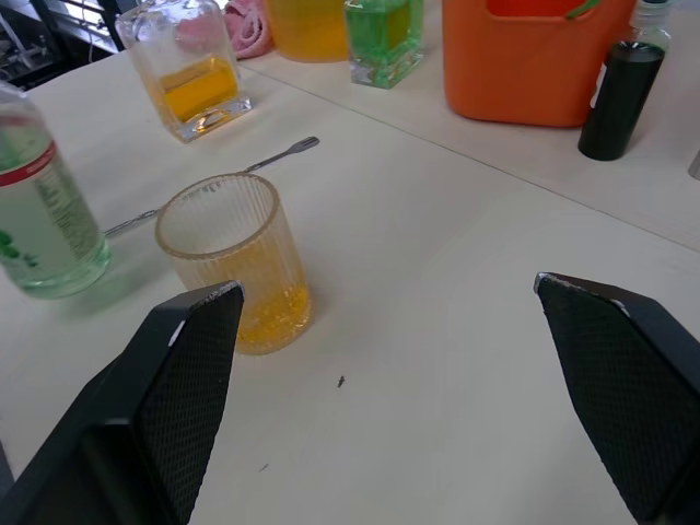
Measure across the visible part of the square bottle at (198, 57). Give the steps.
True span: about 9.8 cm
Edges: (142, 82), (230, 43)
Span in the image = sqrt((230 - 142)^2 + (82 - 43)^2) = 96 px
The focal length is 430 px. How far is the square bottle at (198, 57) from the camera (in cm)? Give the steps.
Distance = focal length * true span / span in the image = 430 * 9.8 / 96 = 43.9 cm
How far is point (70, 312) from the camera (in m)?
0.317
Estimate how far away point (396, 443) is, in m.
0.229
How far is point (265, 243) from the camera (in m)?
0.220
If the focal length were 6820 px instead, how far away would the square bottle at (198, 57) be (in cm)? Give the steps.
Distance = focal length * true span / span in the image = 6820 * 9.8 / 96 = 696.2 cm
